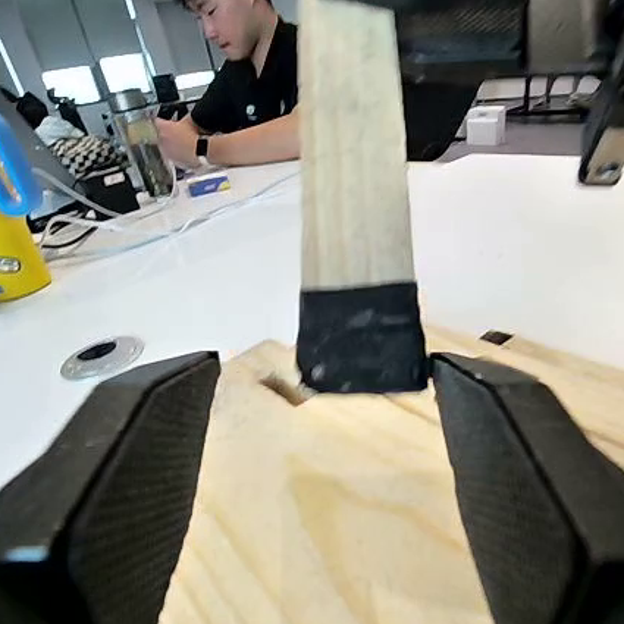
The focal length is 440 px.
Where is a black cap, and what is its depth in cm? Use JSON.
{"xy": [358, 335], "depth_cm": 10.9}
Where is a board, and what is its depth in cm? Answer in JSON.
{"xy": [323, 538], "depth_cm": 15.2}
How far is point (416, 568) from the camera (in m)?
0.137
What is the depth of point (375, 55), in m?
0.120
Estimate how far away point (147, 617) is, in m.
0.067
